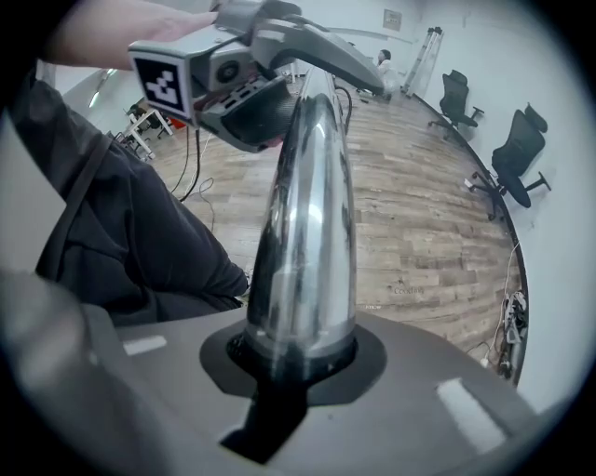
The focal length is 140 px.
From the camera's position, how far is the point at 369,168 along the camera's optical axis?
1048 mm

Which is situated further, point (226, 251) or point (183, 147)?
point (183, 147)

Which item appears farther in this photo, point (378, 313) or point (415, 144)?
point (415, 144)

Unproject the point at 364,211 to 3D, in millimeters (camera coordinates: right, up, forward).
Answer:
(453, 147, 893)

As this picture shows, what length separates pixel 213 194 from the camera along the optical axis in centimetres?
109.4

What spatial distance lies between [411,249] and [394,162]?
0.837 metres

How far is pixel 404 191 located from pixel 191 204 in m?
1.814

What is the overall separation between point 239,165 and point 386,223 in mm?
1328

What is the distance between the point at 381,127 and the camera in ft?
4.333

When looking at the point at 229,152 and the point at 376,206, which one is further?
the point at 229,152

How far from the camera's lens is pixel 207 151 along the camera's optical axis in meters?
1.428

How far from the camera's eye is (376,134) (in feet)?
4.140

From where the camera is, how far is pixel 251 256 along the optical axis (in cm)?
84.2

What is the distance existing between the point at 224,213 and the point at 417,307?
1.426 meters

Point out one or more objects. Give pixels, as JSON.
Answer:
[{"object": "tube", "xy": [306, 232]}]

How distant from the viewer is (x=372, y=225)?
2.783 ft

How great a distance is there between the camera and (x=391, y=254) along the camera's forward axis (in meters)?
0.759

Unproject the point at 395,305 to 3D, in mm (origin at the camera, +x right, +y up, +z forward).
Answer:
(543, -401, 640)
